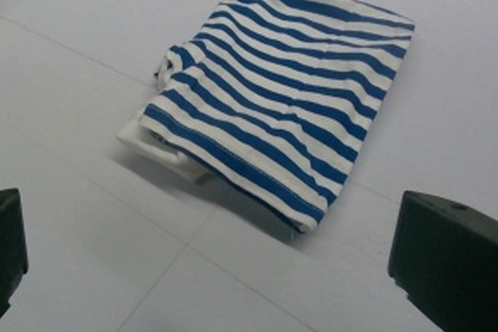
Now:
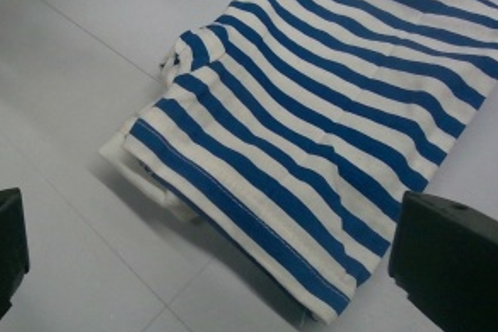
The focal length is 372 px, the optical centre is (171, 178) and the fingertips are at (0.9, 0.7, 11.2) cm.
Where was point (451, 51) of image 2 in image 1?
[368, 44]
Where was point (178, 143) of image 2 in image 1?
[181, 119]
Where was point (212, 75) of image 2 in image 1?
[199, 72]
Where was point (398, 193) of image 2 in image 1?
[348, 140]
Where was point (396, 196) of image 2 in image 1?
[346, 142]
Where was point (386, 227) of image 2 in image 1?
[342, 164]
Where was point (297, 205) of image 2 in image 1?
[276, 153]
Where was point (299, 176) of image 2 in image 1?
[274, 133]
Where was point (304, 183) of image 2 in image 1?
[279, 137]
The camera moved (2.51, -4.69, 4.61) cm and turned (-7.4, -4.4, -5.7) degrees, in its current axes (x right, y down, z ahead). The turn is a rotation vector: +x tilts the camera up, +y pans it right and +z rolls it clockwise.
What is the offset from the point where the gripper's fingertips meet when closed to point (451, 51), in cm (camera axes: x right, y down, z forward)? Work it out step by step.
In image 1: (368, 44)
Lens distortion: small
Corrected for the turn = (368, 44) rotated by (7.4, 4.4, 5.7) degrees = (435, 3)
Parallax in y = 3 − 51 = -48 px
Pixels from centre = 3 − 178 = -175 px
Depth = (focal length × move down − pixels from centre × move ahead) / parallax = (372 × (-4.69) − (-175) × 4.61) / (-48) = (-1744.68 − (-806.75)) / (-48) = -937.93 / (-48) = 19.5 cm
Right of the camera = (x − centre x) × depth / focal length = (451 − 171) × 19.5 / 372 = 14.7 cm
Down from the camera = (y − centre y) × depth / focal length = (51 − 178) × 19.5 / 372 = -6.7 cm
Offset = (right, down, depth) − fingertips = (14.7, -6.7, 19.5) − (0.9, 0.7, 11.2) = (13.8, -7.4, 8.3) cm
If I closed now, would that point be between the fingertips? no
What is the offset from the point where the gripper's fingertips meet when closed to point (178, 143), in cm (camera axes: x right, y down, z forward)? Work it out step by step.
In image 1: (181, 119)
Lens distortion: small
Corrected for the turn = (181, 119) rotated by (7.4, 4.4, 5.7) degrees = (219, 71)
Parallax in y = 71 − 143 = -72 px
Pixels from centre = 71 − 178 = -107 px
Depth = (focal length × move down − pixels from centre × move ahead) / parallax = (372 × (-4.69) − (-107) × 4.61) / (-72) = (-1744.68 − (-493.27)) / (-72) = -1251.41 / (-72) = 17.4 cm
Right of the camera = (x − centre x) × depth / focal length = (178 − 171) × 17.4 / 372 = 0.3 cm
Down from the camera = (y − centre y) × depth / focal length = (143 − 178) × 17.4 / 372 = -1.6 cm
Offset = (right, down, depth) − fingertips = (0.3, -1.6, 17.4) − (0.9, 0.7, 11.2) = (-0.6, -2.3, 6.2) cm
If I closed now, would that point be between the fingertips? no
